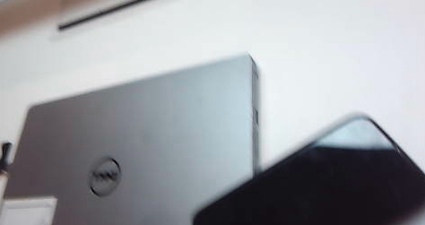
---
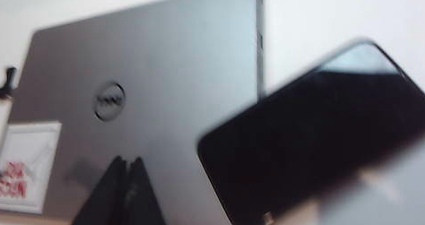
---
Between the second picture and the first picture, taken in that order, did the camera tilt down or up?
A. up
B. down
A

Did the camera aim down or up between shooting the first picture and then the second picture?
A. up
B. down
B

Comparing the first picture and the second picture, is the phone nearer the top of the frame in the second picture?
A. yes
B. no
A

